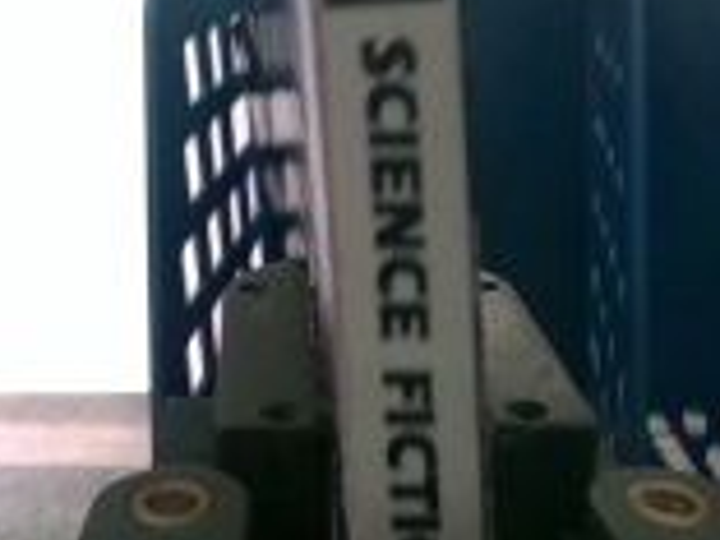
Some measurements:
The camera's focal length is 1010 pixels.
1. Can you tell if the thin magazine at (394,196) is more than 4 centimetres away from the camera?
yes
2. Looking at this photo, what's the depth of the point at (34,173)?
173.7 centimetres
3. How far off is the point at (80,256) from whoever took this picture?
177.2 centimetres
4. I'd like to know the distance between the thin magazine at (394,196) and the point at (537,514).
3.2 centimetres
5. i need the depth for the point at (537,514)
7.8 centimetres
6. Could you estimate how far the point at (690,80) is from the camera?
24.5 centimetres
